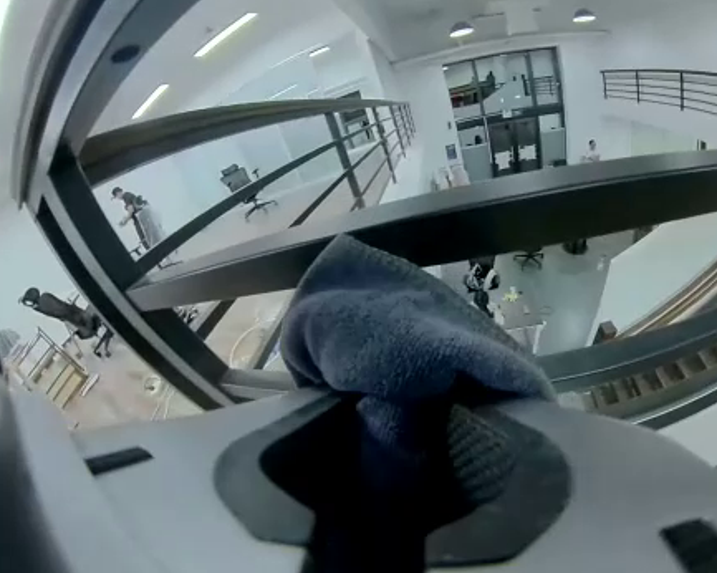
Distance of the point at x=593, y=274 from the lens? Estimated at 374.3 centimetres.
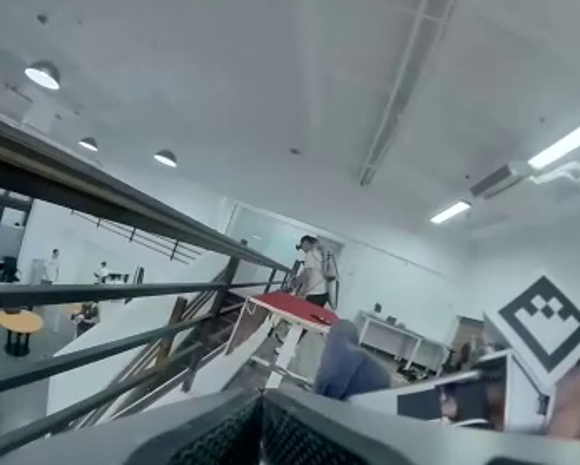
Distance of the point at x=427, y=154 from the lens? Estimated at 409.5 centimetres.
